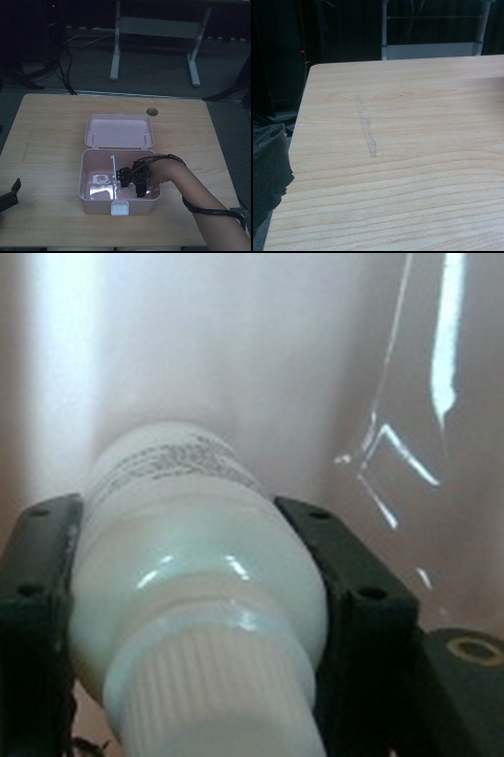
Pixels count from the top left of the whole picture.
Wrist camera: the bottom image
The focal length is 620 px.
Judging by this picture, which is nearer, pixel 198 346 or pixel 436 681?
pixel 436 681

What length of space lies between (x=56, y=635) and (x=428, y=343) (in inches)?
3.34

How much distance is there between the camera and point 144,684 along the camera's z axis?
6.2cm

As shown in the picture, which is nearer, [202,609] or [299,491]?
[202,609]

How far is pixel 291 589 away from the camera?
7.6 cm

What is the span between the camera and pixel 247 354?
0.116m

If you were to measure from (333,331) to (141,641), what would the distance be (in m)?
0.073

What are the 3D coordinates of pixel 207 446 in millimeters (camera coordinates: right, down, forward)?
(-8, -10, 106)

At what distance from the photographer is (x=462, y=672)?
7.3cm

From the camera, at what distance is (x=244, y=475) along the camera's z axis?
9.0 cm

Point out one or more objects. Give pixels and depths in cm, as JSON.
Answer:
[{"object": "white bottle", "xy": [193, 563], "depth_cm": 7.3}]

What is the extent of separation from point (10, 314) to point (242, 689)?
0.080 meters

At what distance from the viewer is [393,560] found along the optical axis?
139 millimetres

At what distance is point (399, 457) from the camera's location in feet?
0.425

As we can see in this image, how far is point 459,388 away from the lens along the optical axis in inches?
4.94

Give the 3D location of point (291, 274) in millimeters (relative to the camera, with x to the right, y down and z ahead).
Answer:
(6, -39, 111)

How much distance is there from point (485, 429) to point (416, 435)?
1.3 centimetres

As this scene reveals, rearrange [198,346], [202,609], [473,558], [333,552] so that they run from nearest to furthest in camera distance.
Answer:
[202,609] → [333,552] → [198,346] → [473,558]
